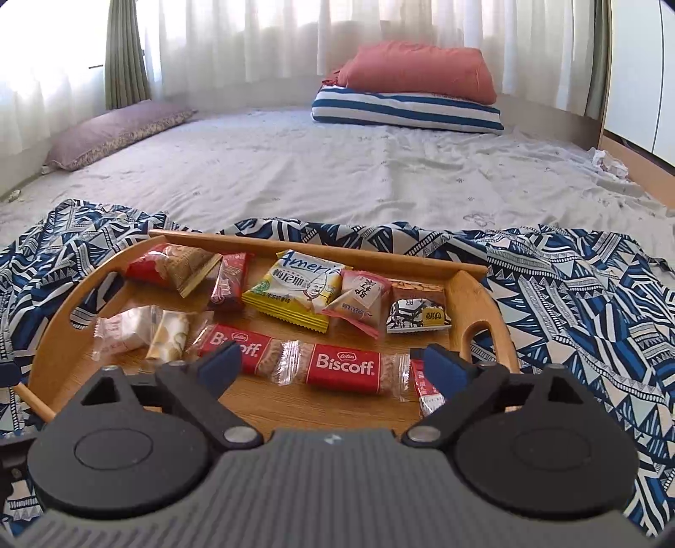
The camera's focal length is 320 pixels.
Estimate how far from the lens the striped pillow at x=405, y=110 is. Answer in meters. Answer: approx. 0.884 m
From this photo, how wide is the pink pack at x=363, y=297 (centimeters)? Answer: approx. 4.1 cm
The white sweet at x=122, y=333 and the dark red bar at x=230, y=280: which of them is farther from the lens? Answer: the dark red bar
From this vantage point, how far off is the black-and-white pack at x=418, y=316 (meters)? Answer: approx. 0.233 m
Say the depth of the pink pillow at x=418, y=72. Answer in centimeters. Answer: approx. 86.3 cm
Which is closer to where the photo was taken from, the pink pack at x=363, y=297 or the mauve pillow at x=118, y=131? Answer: the pink pack
